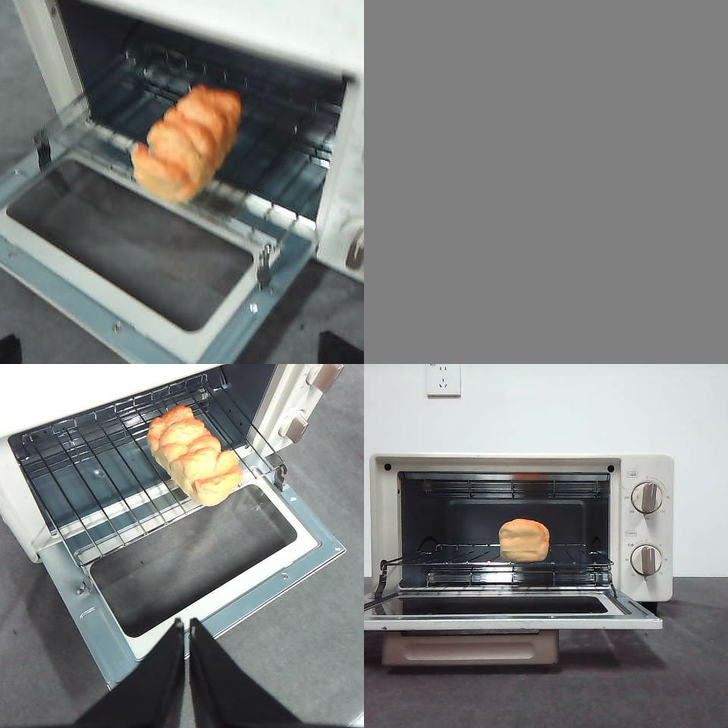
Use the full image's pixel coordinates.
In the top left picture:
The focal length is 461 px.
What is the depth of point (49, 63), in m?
0.445
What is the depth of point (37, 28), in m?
0.412
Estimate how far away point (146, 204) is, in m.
0.471
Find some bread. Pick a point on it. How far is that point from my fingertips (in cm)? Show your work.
Where the fingertips would meet: pixel (172, 348), depth ≈ 12.3 cm
Bread: pixel (188, 143), depth ≈ 33.9 cm
Forward = object depth - fingertip depth = 33.9 - 12.3 = 21.6 cm
Right of the fingertips ≈ 1.3 cm
Down from the fingertips ≈ -9.9 cm
Distance = sqrt(forward^2 + right^2 + down^2) = sqrt(21.6^2 + 1.3^2 + (-9.9)^2) = 23.8 cm
